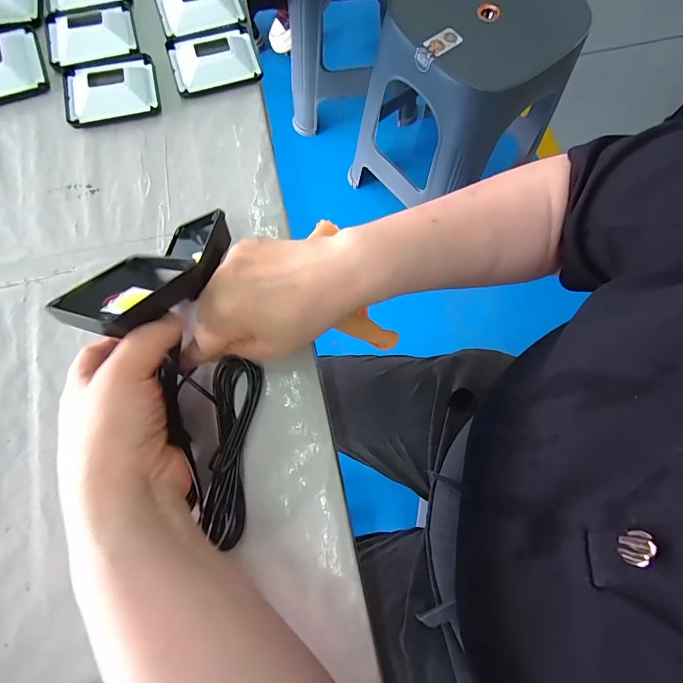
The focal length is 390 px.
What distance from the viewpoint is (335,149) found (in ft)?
4.062

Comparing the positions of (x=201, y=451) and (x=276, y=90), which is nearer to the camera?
(x=201, y=451)

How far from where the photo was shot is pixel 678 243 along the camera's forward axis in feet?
0.658

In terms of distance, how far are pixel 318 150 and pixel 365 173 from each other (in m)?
0.201

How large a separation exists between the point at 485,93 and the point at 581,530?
81.8 cm

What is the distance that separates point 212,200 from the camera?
33.4 centimetres

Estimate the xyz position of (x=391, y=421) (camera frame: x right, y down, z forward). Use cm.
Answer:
(5.8, 9.3, 45.3)

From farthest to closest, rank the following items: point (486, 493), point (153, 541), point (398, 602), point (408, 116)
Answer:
point (408, 116), point (398, 602), point (486, 493), point (153, 541)

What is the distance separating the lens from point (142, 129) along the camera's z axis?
0.346 meters

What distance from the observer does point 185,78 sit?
353 millimetres

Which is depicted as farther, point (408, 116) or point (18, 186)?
point (408, 116)

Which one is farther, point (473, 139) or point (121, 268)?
point (473, 139)

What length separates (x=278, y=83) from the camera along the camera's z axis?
1282mm

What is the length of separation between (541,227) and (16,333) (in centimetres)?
39.3

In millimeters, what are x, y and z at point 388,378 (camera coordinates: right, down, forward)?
(57, 45, 473)

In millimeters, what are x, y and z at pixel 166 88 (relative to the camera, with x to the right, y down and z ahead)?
(-161, -232, 356)

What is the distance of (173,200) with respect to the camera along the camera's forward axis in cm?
33.1

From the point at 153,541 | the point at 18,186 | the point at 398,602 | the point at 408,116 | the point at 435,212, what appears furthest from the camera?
the point at 408,116

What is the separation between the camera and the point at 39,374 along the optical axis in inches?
11.37

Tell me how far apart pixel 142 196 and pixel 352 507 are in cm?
94.2

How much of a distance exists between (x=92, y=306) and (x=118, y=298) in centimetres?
1.6

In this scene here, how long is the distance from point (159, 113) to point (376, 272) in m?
0.272

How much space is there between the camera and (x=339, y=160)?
1.236m
